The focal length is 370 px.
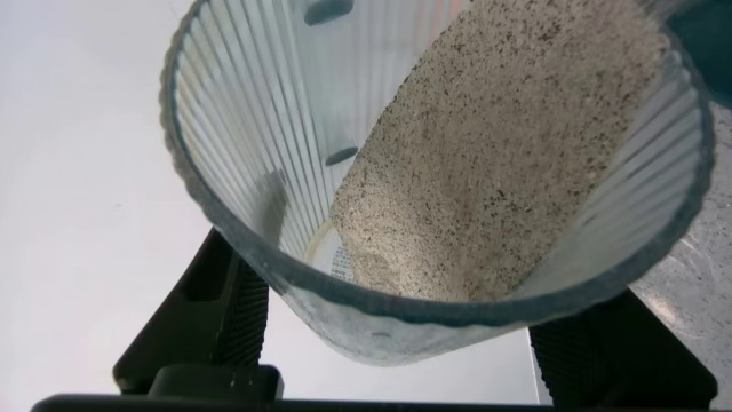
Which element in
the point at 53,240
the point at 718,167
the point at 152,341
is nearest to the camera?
the point at 152,341

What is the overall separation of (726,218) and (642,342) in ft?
0.809

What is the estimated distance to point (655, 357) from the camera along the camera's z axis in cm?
7.0

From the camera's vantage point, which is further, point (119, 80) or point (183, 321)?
point (119, 80)

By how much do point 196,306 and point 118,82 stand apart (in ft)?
1.005

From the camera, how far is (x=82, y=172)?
1.079ft

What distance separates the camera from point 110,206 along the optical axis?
34.7cm

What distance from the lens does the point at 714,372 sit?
0.326 m

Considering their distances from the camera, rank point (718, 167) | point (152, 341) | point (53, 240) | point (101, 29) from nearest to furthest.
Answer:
1. point (152, 341)
2. point (718, 167)
3. point (101, 29)
4. point (53, 240)

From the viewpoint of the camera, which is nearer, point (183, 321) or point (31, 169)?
point (183, 321)

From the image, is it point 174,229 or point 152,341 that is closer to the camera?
point 152,341

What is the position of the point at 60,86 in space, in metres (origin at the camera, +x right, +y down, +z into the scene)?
(-0.244, -0.096, 0.298)

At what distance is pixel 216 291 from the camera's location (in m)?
0.081

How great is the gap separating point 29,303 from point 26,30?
26.4 cm

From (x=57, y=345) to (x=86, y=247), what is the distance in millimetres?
134

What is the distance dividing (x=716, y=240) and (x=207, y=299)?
1.078ft

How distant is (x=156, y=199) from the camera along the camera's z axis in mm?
356

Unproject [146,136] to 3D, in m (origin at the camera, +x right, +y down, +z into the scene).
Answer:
(-0.191, -0.061, 0.331)

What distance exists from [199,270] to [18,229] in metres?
0.381

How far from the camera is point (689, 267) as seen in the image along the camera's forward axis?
28.8 cm

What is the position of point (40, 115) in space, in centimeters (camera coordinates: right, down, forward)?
(-26.6, -7.5, 30.5)

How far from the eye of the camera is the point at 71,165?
0.325 meters

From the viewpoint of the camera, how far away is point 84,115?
30.9 cm
